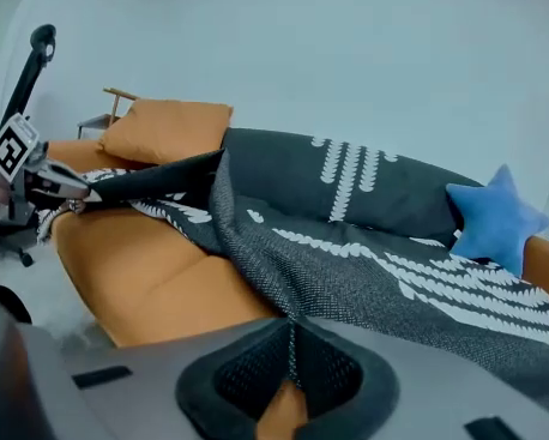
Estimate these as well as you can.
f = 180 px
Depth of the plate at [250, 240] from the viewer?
I don't see any plate in this image.

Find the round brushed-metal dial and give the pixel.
No round brushed-metal dial in view, so I can't say.

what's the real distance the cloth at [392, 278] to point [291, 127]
0.677 m

